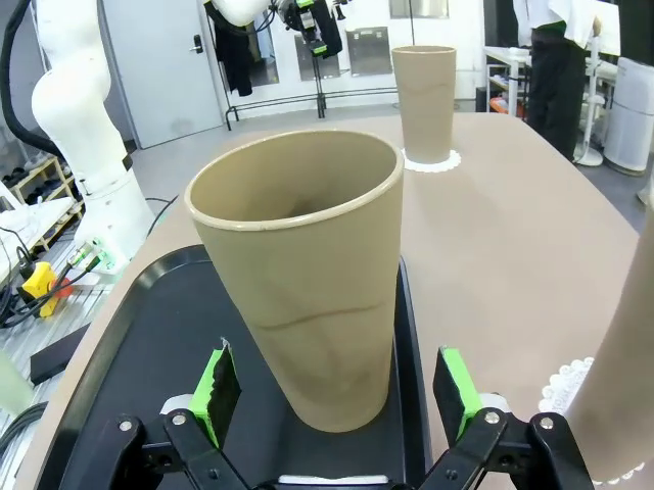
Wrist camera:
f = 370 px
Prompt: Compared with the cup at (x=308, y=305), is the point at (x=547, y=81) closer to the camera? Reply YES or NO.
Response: NO

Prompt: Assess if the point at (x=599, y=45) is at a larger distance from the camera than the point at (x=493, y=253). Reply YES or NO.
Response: YES

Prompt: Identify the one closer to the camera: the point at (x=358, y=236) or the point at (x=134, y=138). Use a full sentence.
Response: Comparing how far the point at (x=358, y=236) and the point at (x=134, y=138) are from the camera, the nearer is the point at (x=358, y=236).

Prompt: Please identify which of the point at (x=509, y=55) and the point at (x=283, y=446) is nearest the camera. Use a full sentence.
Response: Of the point at (x=509, y=55) and the point at (x=283, y=446), the lower depth value goes to the point at (x=283, y=446).

